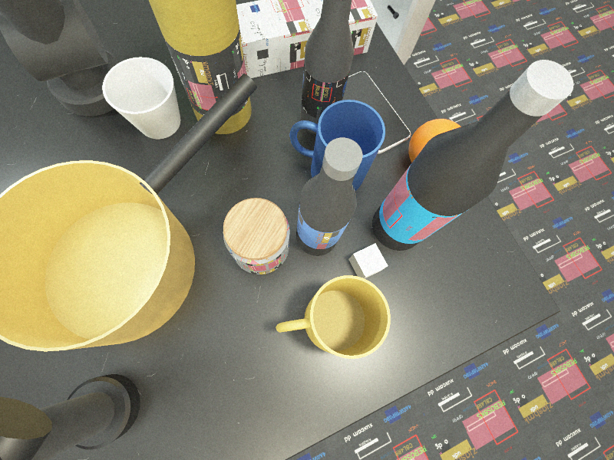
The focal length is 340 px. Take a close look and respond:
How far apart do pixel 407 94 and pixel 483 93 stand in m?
1.096

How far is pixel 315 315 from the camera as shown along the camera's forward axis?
1.478ft

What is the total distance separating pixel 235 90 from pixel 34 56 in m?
0.262

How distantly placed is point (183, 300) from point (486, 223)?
1.472 feet

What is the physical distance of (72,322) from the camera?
16.89 inches

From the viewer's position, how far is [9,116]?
0.512 m

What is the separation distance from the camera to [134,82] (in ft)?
1.595

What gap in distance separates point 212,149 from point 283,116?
12.5 centimetres

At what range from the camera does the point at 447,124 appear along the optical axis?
1.539 feet

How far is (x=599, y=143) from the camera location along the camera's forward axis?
1396mm

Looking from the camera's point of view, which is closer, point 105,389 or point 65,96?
point 105,389

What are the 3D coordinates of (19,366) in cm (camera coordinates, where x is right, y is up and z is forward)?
(-35.1, -16.7, 41.4)

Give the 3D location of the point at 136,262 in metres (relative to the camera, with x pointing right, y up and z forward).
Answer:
(-0.229, -0.044, 0.456)

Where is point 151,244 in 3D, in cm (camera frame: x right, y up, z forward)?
(-21.3, -2.1, 46.4)

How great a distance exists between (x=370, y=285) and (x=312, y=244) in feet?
0.314

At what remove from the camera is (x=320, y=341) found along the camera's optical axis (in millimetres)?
341

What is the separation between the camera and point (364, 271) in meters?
0.442

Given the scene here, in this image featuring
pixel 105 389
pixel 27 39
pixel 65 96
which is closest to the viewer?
pixel 105 389

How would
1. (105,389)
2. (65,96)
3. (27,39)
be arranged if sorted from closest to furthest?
(105,389) → (27,39) → (65,96)

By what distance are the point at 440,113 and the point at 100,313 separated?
1384 millimetres

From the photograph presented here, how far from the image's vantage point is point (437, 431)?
3.418 feet
